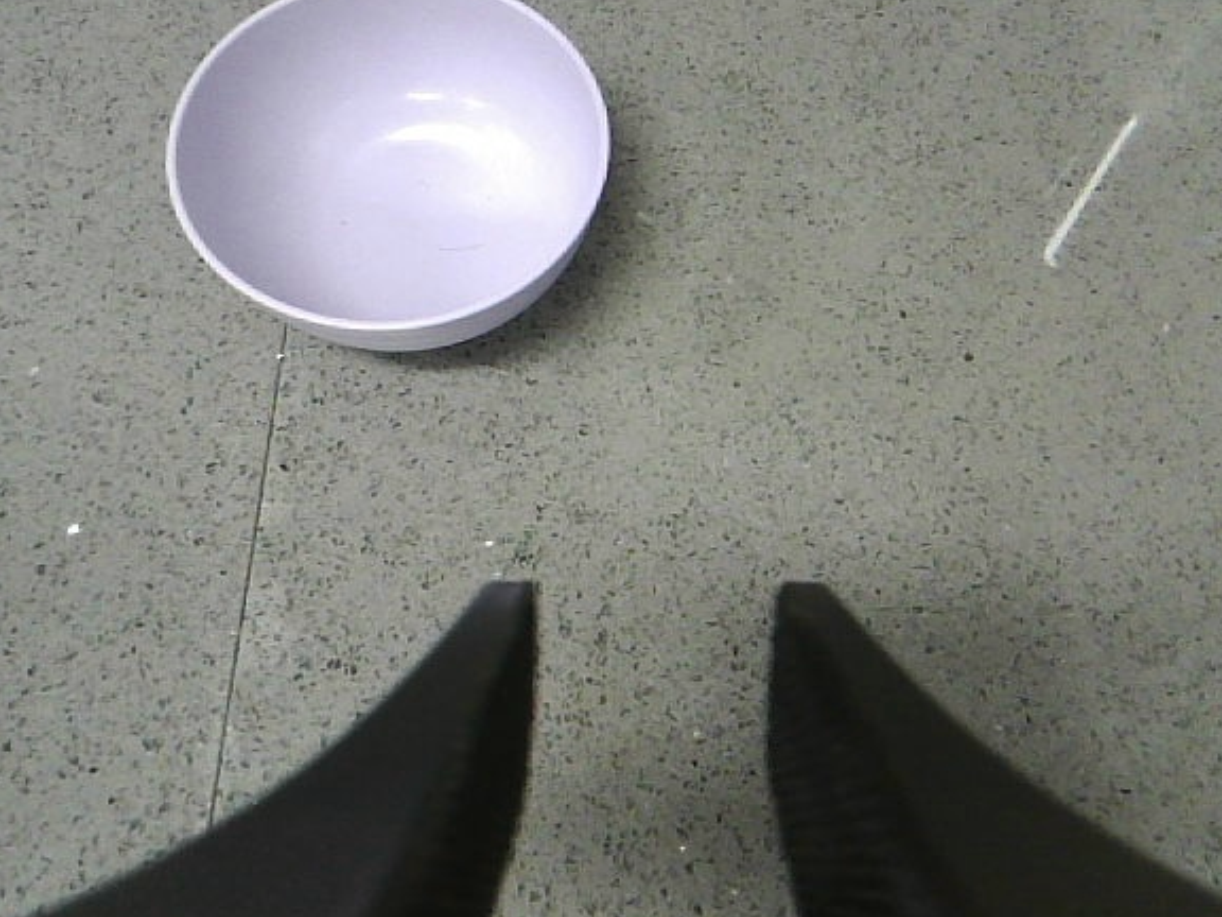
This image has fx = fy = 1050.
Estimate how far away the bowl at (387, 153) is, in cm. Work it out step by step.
Real size ≈ 13.5 cm
Opposite edges: (205, 62), (575, 247)
Size in the image = √((575 - 205)² + (247 - 62)²) = 414 px
Distance from the camera = focal length · real size / size in the image = 1050 · 13.5 / 414 = 34.2 cm
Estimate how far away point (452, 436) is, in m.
0.347
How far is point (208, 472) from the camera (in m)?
0.339
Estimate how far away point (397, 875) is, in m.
0.082
